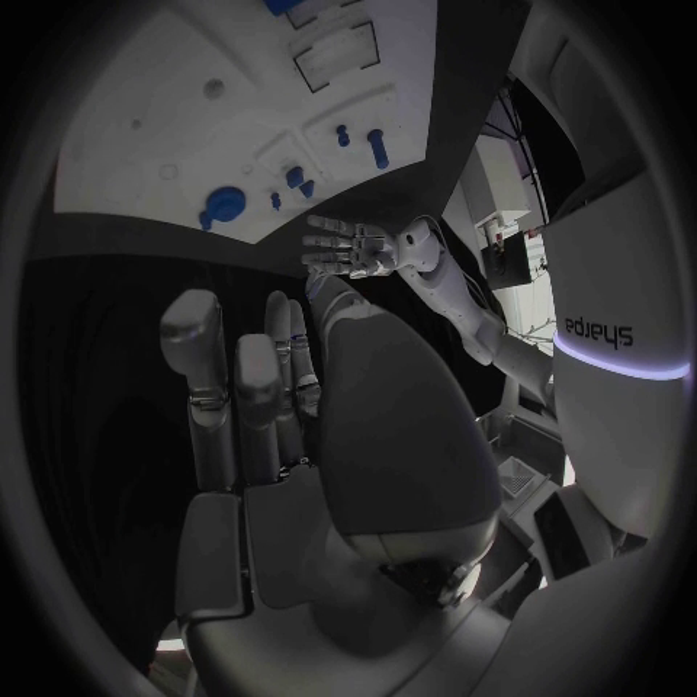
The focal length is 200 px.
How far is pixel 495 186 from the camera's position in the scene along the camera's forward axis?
3.358 feet

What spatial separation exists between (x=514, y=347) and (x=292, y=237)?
60.0 centimetres

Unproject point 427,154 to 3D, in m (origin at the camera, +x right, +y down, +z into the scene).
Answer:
(0.145, -0.265, 0.258)

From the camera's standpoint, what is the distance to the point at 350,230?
0.347 metres

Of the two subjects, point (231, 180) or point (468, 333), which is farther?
point (468, 333)

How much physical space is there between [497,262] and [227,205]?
1.946 m

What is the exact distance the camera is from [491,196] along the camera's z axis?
105.3 centimetres

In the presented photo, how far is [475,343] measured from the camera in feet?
1.471

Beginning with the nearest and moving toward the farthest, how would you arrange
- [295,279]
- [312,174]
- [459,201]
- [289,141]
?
[289,141] → [312,174] → [295,279] → [459,201]

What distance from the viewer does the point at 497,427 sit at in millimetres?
2351

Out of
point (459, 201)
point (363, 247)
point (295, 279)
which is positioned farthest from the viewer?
point (459, 201)

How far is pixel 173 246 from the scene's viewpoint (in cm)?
26.3

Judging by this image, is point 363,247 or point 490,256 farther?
point 490,256

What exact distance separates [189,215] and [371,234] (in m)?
0.315

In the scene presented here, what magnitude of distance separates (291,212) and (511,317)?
3168 mm

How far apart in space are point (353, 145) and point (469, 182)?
1.629 meters

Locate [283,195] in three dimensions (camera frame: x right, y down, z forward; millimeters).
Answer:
(-99, -202, 281)

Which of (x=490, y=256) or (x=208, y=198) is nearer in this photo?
(x=208, y=198)

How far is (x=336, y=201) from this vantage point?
0.351m

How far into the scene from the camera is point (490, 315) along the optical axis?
1.410 feet

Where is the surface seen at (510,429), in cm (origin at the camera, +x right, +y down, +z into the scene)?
(239.8, 94.3, 212.3)

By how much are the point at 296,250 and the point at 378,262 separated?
0.965ft

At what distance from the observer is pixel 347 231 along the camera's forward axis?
345mm
